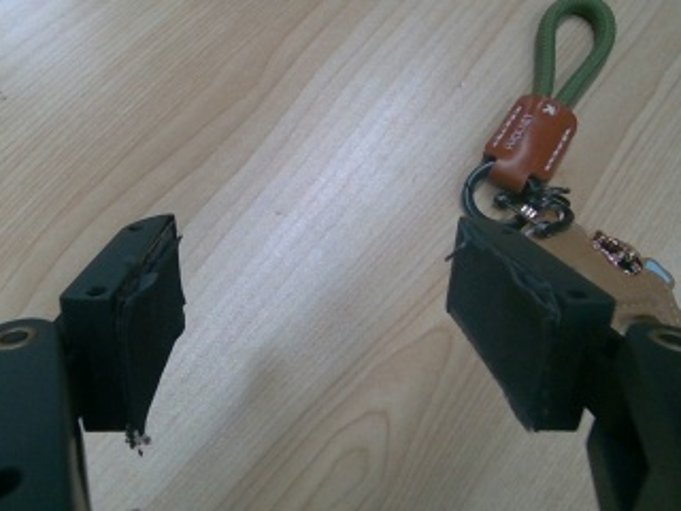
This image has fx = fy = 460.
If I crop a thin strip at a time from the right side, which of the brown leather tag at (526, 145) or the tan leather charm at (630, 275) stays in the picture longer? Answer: the brown leather tag
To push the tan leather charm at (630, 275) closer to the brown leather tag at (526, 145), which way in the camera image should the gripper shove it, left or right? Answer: left
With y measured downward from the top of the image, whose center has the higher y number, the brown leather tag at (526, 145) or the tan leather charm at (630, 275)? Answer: the tan leather charm
